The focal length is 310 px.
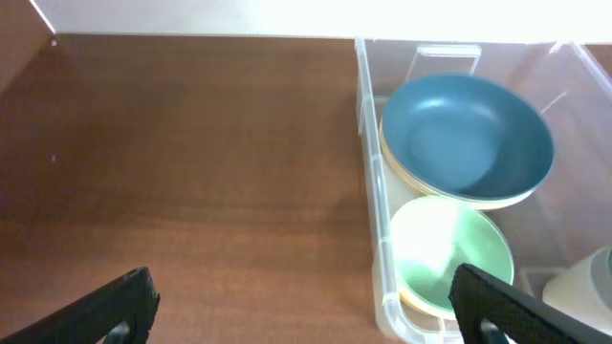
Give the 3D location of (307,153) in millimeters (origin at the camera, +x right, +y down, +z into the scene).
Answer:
(1, -29, 461)

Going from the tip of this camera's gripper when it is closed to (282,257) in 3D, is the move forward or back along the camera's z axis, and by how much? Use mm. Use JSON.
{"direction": "forward", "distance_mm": 278}

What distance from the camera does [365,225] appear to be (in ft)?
1.301

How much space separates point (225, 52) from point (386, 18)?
31.6cm

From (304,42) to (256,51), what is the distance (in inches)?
3.81

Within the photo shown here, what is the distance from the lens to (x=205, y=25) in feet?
2.007

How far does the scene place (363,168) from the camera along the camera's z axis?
0.445 metres

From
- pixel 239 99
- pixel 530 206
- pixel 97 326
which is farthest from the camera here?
pixel 239 99

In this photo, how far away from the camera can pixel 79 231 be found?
15.40 inches

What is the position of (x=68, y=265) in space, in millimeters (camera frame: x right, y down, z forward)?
(-285, 110, 367)

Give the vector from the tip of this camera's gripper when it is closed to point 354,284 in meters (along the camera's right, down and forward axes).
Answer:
(0.055, 0.094, 0.261)

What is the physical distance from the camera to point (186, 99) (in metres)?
0.525

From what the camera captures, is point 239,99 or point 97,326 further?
point 239,99

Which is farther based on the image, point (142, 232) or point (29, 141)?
point (29, 141)

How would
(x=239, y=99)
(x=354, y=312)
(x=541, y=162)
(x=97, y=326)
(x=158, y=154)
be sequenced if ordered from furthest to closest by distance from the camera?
(x=239, y=99), (x=158, y=154), (x=541, y=162), (x=354, y=312), (x=97, y=326)

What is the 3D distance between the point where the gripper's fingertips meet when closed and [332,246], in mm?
294

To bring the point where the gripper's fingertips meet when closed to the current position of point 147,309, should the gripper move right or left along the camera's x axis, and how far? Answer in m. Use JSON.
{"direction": "left", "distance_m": 0.046}

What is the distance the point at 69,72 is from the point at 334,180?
53.2cm

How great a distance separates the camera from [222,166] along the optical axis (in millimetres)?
447

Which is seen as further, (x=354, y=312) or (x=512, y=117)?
(x=512, y=117)

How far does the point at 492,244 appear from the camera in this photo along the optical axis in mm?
320

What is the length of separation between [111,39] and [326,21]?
1.427 feet

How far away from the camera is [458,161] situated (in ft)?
1.372

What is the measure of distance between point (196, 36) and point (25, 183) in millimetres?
391

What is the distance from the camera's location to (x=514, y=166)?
388 mm

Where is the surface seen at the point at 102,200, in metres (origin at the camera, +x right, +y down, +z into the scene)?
(-0.276, 0.037, 0.417)

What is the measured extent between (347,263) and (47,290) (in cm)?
34.7
